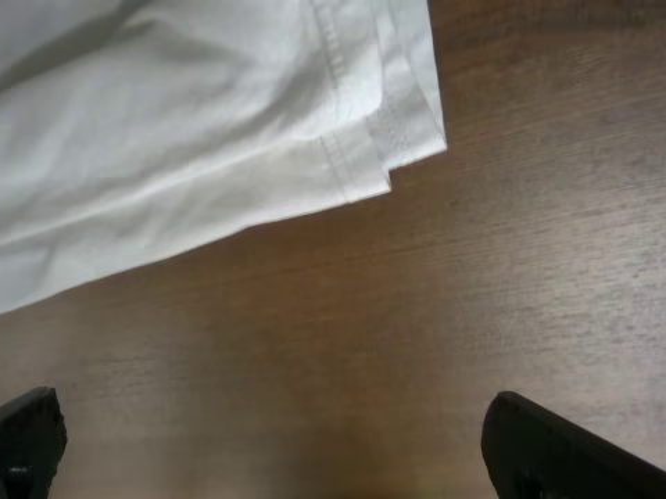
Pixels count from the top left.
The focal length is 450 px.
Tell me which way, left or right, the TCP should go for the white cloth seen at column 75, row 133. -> Left.
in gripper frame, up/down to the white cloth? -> Up 30 mm.
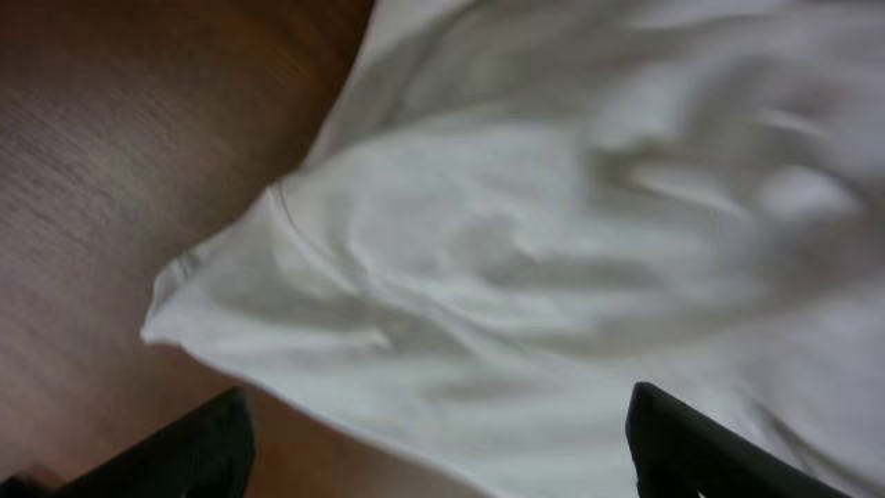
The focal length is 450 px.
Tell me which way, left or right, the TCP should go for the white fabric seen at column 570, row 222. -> Right.
